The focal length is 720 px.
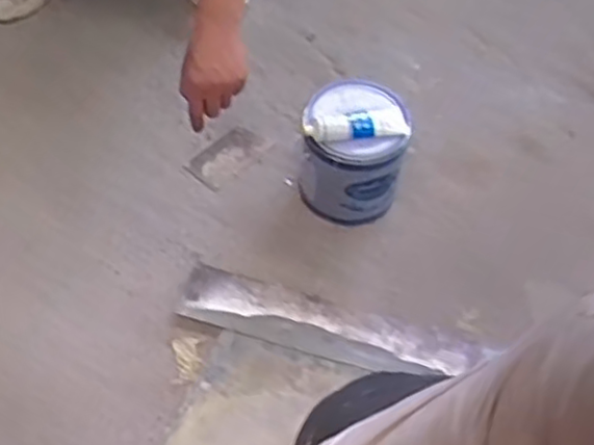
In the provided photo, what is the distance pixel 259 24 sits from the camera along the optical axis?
4.577 ft

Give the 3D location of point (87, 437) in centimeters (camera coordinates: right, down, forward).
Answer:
(-27.0, 27.7, 93.3)

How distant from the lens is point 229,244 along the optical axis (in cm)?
111.1

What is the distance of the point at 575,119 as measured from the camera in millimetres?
1315

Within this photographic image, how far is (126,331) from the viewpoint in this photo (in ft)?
3.358

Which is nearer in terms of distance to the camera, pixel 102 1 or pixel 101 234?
pixel 101 234

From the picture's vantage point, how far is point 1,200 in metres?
1.138

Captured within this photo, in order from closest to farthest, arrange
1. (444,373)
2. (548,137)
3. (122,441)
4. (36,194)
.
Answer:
(122,441) < (444,373) < (36,194) < (548,137)

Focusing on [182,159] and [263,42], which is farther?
[263,42]

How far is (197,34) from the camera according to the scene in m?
0.964

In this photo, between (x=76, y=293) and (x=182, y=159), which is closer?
(x=76, y=293)

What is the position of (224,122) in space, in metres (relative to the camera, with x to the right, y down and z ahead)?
(-0.128, -0.176, 1.267)

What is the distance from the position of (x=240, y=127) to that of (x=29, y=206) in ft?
1.245

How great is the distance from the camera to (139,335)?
1.021 m

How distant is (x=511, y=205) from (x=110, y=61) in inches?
30.57

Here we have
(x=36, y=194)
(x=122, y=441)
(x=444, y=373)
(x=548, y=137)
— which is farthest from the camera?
(x=548, y=137)

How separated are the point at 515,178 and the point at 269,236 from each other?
1.462 ft

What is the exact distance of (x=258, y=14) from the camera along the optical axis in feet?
4.553

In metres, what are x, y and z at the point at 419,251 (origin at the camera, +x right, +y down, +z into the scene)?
(0.191, 0.045, 1.125)

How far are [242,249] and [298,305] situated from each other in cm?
13.0

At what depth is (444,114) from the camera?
130.2cm

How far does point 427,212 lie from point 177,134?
17.27 inches

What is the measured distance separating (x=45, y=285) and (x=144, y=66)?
501mm
